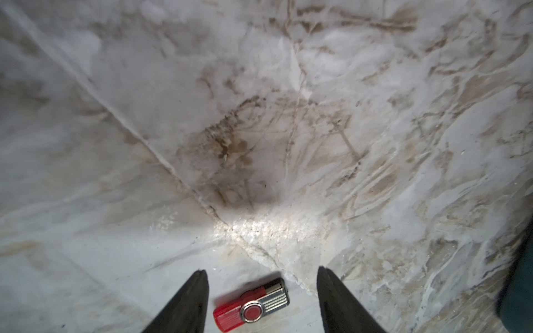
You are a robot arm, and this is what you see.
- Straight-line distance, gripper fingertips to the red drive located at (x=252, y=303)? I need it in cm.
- The red drive located at (x=252, y=303) is located 5.1 centimeters from the end effector's fingertips.
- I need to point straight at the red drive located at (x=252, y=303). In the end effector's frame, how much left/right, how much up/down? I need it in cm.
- To line the gripper up with the red drive located at (x=252, y=303) in its own frame, it should move 0.8 centimeters left and 4.8 centimeters down.
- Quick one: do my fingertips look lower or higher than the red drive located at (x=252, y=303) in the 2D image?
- The fingertips are higher in the 2D image.
